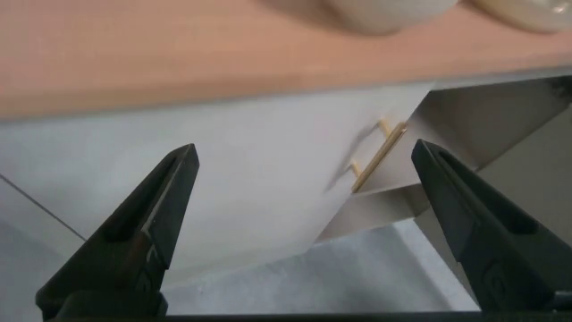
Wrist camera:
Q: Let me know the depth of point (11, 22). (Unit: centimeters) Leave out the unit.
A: 14.1
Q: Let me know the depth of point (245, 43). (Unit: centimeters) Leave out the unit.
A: 17.1
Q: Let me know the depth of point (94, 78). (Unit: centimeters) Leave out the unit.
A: 13.7
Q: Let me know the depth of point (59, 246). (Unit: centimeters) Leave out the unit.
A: 28.5
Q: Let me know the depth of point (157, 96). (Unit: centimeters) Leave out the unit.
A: 15.2
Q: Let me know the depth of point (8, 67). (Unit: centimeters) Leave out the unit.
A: 12.8
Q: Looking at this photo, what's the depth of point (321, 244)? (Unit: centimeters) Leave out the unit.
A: 91.8
